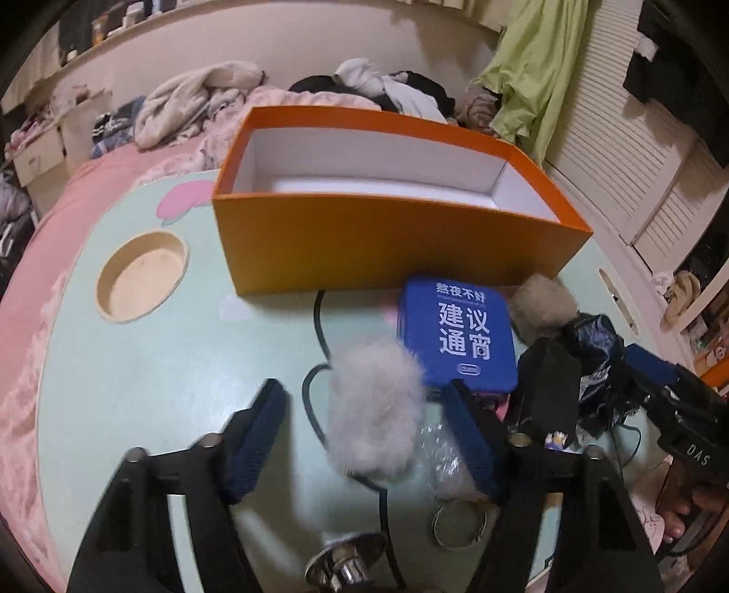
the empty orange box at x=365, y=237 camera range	13.1 centimetres
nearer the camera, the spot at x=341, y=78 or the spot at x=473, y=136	The spot at x=473, y=136
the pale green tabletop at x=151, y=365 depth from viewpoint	11.6 centimetres
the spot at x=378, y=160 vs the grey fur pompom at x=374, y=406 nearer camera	The grey fur pompom at x=374, y=406
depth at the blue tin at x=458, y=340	13.3 centimetres
